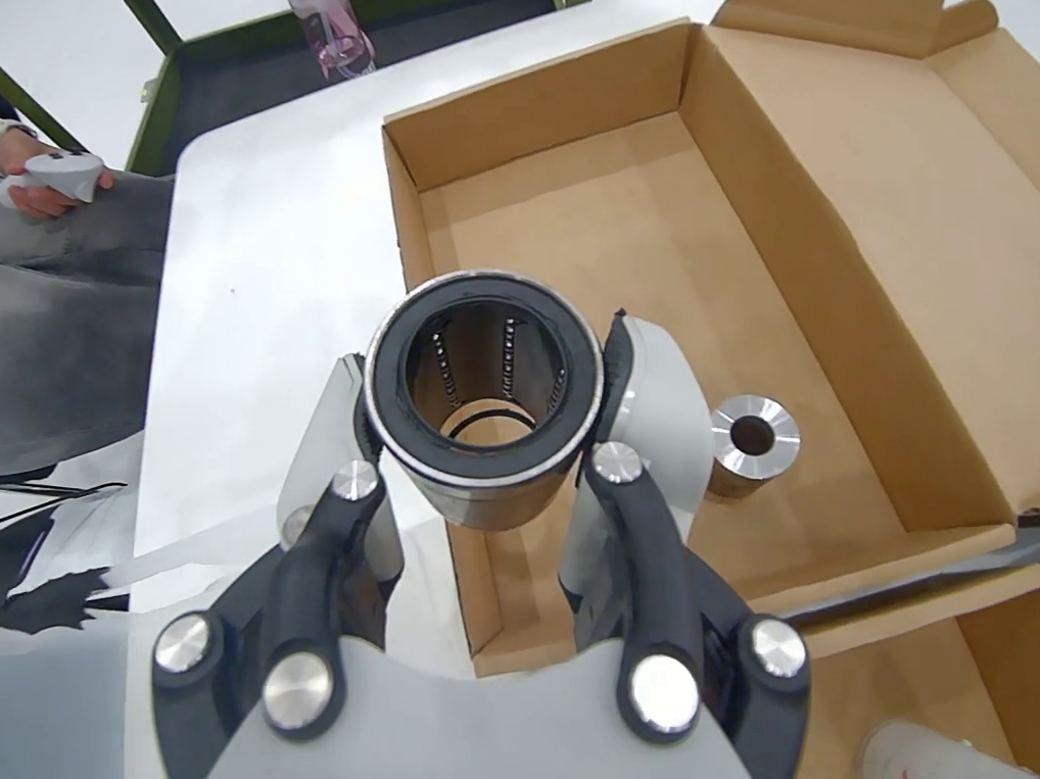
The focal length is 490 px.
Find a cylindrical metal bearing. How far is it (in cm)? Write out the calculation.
Position in the image: (753, 433)
Opposite edges: (753, 489), (757, 395)
Apparent size = √((757 - 753)² + (489 - 395)²) = 94 px
Real size ≈ 4.1 cm
Depth = focal length · real size / apparent size = 490 · 4.1 / 94 = 21.4 cm
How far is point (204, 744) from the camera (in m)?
0.058
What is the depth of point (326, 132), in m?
0.427
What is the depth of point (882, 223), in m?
0.225
